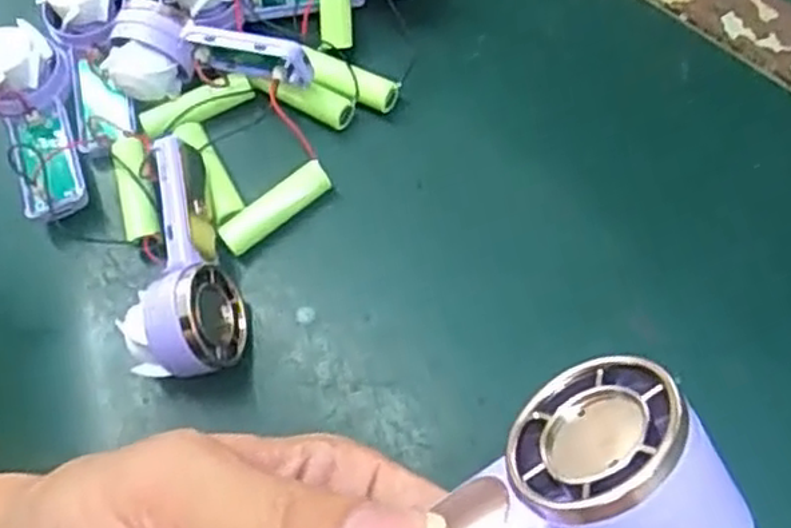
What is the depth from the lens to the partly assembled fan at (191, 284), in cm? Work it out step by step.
Edges: (154, 142), (226, 370)
Actual size parallel to the image plane ~ 9.4 cm
Size in the image = sqrt((226 - 154)**2 + (370 - 142)**2) = 239 px
Focal length ~ 840 px
Depth = focal length * actual size / size in the image = 840 * 9.4 / 239 = 33.0 cm
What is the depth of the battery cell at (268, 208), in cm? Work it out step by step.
Edges: (225, 246), (325, 172)
Actual size parallel to the image plane ~ 5.3 cm
Size in the image = sqrt((325 - 225)**2 + (246 - 172)**2) = 124 px
Depth = focal length * actual size / size in the image = 840 * 5.3 / 124 = 35.9 cm
